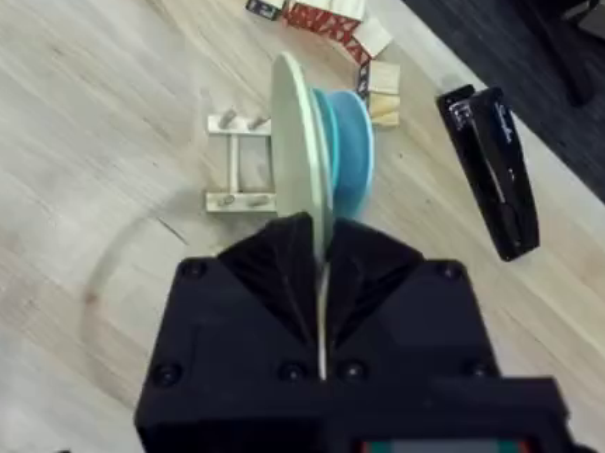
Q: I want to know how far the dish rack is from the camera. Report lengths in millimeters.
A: Maybe 462mm.
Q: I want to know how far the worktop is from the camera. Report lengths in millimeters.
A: Maybe 416mm.
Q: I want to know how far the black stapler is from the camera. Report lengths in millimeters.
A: Maybe 495mm.
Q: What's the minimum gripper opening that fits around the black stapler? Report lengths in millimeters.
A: I'd estimate 62mm.
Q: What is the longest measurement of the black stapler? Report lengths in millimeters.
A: Looks like 175mm.
